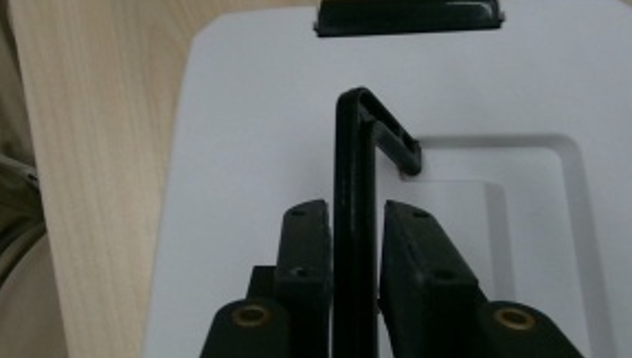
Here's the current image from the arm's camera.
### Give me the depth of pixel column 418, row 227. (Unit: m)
0.092 meters

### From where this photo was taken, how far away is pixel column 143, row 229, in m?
0.194 meters

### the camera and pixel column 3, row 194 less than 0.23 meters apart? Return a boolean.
false

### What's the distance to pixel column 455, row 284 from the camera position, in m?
0.073 meters

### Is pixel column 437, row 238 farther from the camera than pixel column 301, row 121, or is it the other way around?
pixel column 301, row 121

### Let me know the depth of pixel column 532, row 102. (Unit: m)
0.167 meters

